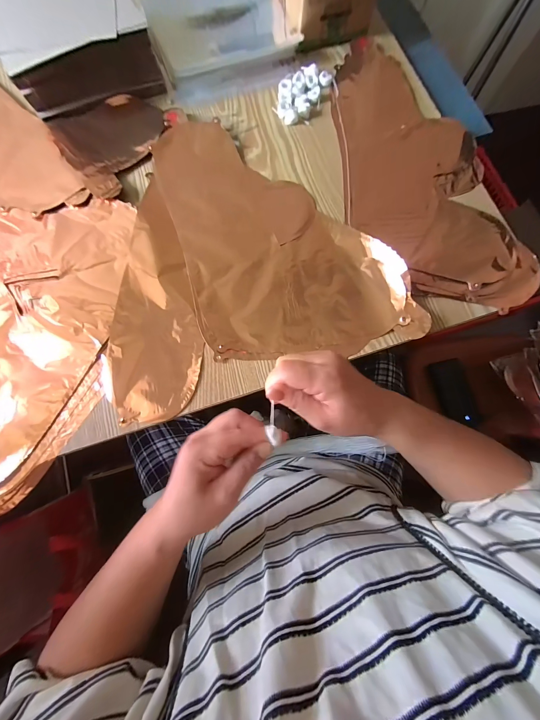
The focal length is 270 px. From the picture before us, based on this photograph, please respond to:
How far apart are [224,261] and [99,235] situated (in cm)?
18.1

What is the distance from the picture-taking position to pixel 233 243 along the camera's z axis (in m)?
0.382

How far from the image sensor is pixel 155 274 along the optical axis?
36.2 cm

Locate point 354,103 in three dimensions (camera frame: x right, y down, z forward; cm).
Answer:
(13.7, -41.7, 44.0)

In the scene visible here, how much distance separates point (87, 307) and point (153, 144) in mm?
273

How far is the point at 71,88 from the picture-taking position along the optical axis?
18.48 inches

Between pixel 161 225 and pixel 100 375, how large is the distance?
221 millimetres

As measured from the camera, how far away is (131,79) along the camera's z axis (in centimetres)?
53.0

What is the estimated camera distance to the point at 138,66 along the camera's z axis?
526mm

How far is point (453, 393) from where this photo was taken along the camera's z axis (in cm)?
65.8

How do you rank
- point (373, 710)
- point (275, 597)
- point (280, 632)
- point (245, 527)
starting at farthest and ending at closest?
point (245, 527), point (275, 597), point (280, 632), point (373, 710)

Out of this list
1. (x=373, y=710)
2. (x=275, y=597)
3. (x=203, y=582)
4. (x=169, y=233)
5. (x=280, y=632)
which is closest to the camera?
(x=373, y=710)

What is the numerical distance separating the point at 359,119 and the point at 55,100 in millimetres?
509

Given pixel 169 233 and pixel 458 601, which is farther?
pixel 169 233

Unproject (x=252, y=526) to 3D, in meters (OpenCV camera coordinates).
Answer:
(-0.022, 0.205, 0.335)

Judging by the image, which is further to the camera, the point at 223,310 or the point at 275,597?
the point at 223,310

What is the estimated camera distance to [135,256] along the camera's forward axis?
0.368 meters

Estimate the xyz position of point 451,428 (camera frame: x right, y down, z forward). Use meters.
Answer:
(0.190, 0.071, 0.284)

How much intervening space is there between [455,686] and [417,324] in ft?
0.996

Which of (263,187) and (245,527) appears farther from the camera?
(263,187)

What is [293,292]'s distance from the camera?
1.192 ft

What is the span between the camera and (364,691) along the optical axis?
162mm

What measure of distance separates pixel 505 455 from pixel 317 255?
313mm
